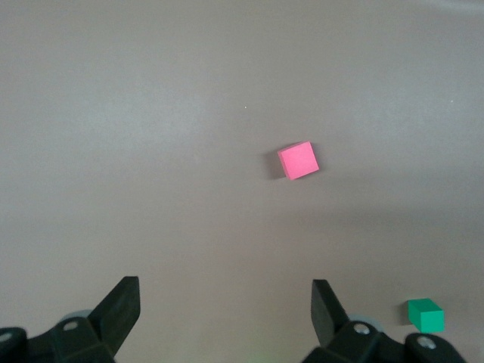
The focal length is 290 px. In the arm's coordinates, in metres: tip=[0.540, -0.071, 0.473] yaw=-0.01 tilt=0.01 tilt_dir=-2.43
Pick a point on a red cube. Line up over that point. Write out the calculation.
Red cube: at (296, 160)
Where the gripper would land: (242, 192)
Error right in the picture: about 0.108 m
Error up in the picture: about 0.066 m
Picture right, in the arm's axes = (cos(yaw), sin(yaw)) = (cos(-0.01), sin(-0.01)) = (1.000, -0.010)
Picture up, in the arm's axes = (-sin(yaw), cos(yaw)) = (0.010, 1.000)
Move = error right * picture right + error up * picture up = 0.108 * (1.000, -0.010) + 0.066 * (0.010, 1.000) = (0.109, 0.065) m
Target = tip + move = (0.540, -0.071) + (0.109, 0.065) = (0.649, -0.006) m
Length of the move = sqrt(0.109^2 + 0.065^2) = 0.127 m
Already lined up (within 0.02 m)? 0.127 >= 0.02, so no
